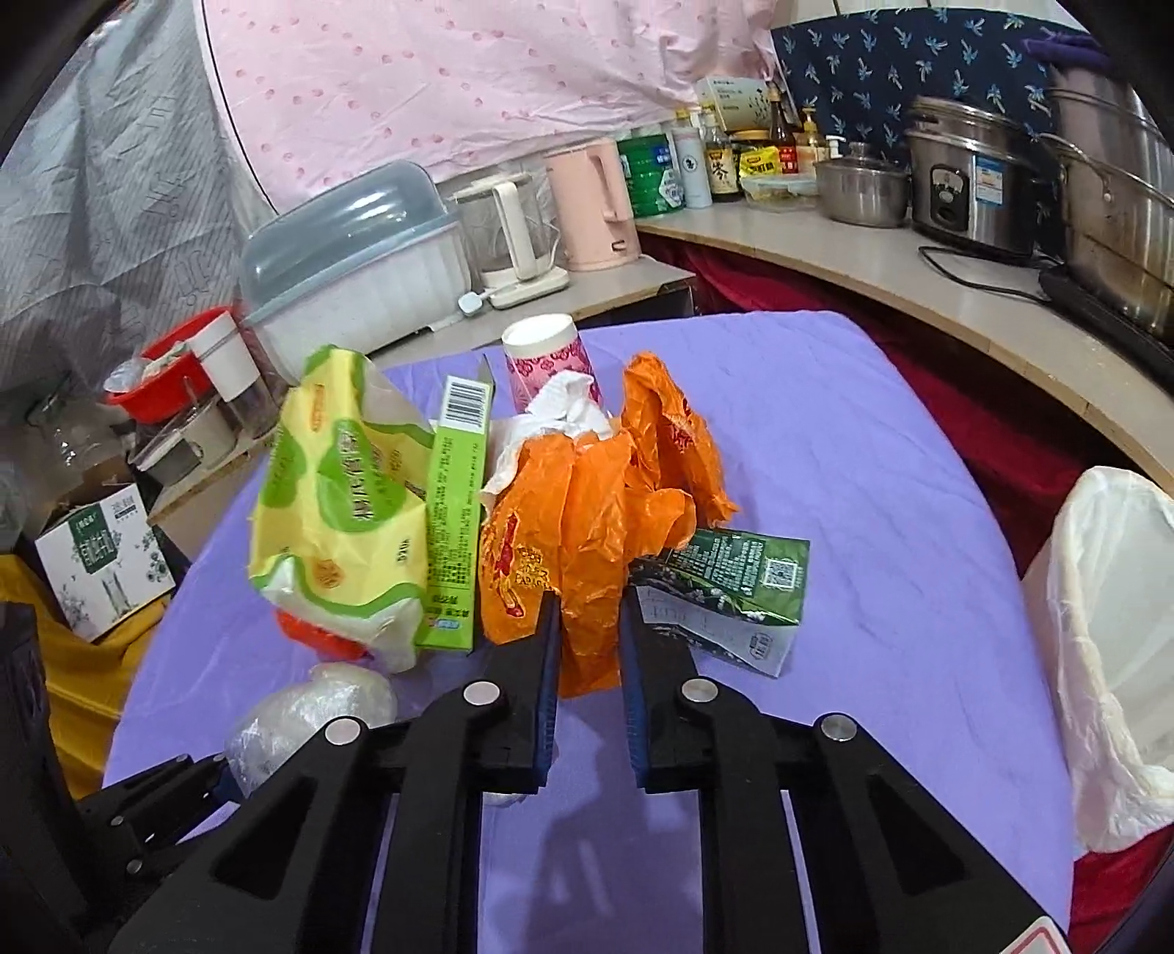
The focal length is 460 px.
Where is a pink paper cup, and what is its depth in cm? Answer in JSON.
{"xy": [540, 346], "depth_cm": 28.5}
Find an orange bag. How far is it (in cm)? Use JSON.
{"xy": [679, 455], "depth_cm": 16.9}
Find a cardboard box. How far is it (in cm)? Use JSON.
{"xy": [462, 425], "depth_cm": 23.0}
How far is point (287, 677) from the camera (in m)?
0.221
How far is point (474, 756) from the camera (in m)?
0.064
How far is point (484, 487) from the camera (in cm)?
21.9
